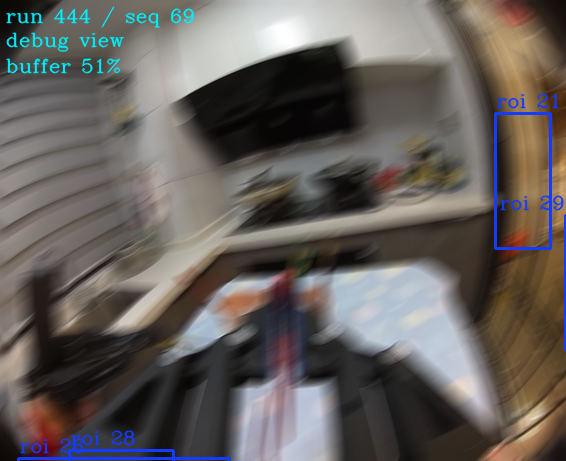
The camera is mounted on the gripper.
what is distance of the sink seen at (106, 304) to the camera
736 millimetres from the camera.
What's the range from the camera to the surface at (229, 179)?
The surface at (229, 179) sits about 1471 millimetres away.
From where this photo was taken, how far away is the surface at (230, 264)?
Its depth is about 1052 millimetres.
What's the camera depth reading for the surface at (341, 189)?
I'd say 1041 millimetres.
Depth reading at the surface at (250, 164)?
Roughly 1423 millimetres from the viewpoint.
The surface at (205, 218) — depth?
1164 millimetres.
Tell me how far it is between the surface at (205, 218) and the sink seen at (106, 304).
They're about 717 millimetres apart.
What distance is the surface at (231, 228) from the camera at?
The depth is 1187 millimetres.
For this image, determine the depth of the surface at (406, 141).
1066 millimetres.
